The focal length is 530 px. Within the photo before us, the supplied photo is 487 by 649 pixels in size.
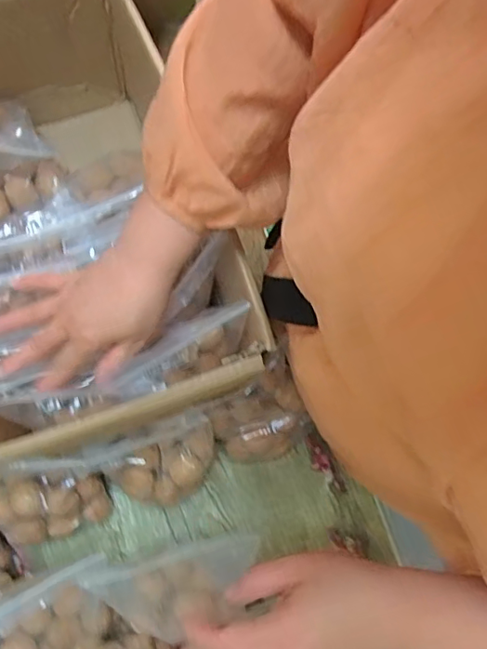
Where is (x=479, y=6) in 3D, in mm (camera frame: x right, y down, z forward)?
(77, -105, 188)

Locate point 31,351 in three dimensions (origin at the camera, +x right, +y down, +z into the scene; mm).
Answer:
(-177, 23, 424)

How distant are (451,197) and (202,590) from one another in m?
0.422

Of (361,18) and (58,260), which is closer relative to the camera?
(361,18)

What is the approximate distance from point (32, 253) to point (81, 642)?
0.357 metres

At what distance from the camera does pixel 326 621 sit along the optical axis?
1.069 feet

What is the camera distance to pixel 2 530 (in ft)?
1.594

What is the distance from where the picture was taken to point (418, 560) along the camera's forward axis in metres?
0.516

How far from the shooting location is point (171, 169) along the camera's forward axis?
0.363 m

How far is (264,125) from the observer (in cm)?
36.7

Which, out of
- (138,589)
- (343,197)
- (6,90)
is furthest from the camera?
(6,90)

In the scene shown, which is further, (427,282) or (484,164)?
(427,282)

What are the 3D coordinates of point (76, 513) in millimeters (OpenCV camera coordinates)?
(-164, 184, 500)

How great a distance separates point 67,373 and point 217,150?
0.702 feet

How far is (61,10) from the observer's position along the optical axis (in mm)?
518

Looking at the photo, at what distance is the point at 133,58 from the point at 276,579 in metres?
0.566

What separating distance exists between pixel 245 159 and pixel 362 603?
300 millimetres

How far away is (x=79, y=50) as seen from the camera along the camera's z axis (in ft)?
1.884

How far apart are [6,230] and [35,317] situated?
10.2cm

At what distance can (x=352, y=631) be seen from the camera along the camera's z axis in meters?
0.325

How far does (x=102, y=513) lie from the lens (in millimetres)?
525

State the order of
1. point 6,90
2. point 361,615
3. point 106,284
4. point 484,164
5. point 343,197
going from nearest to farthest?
point 484,164 < point 343,197 < point 361,615 < point 106,284 < point 6,90

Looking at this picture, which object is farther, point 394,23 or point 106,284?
point 106,284
